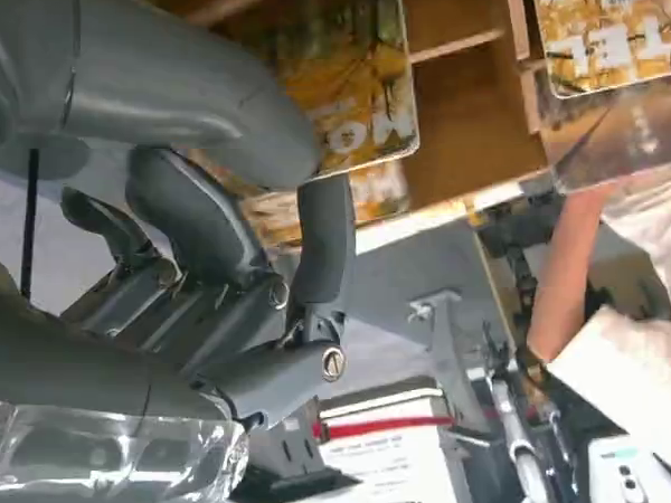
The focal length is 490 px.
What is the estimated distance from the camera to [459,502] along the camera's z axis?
18.670 ft

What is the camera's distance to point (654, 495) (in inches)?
61.00

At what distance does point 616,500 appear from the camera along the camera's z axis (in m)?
1.582

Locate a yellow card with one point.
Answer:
(367,94)

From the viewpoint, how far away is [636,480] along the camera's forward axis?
1576 mm

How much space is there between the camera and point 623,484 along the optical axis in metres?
1.585

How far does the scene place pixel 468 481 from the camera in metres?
5.863

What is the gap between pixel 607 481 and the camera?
1603 mm
